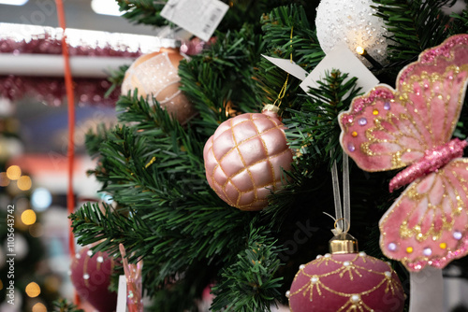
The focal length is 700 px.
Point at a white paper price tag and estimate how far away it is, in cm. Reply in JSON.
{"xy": [343, 66], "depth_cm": 53.7}
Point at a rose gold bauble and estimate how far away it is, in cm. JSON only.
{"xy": [247, 159], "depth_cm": 58.2}
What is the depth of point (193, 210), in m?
0.65
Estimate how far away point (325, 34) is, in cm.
56.7
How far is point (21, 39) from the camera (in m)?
0.87
